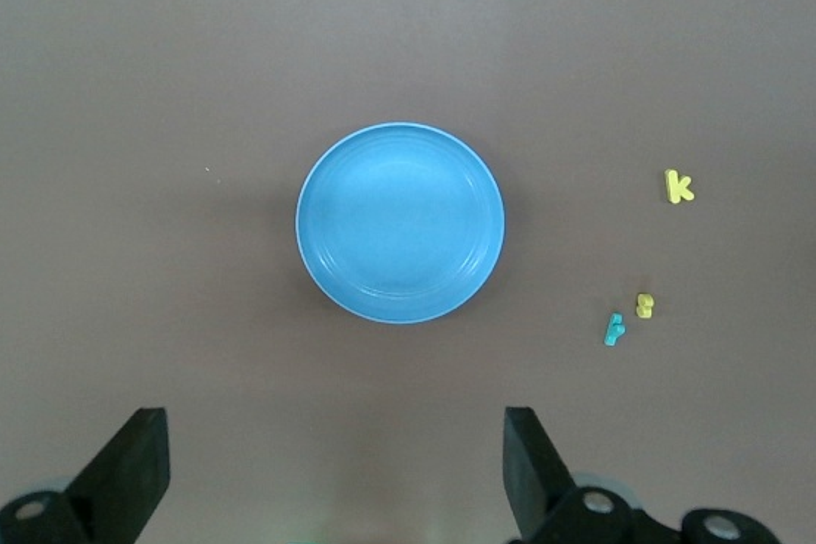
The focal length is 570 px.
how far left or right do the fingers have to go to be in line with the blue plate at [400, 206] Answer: right by 3.6 centimeters
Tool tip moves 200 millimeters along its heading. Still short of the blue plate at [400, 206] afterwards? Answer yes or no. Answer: yes
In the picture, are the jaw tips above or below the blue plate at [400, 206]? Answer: below
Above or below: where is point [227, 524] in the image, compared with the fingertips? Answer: below
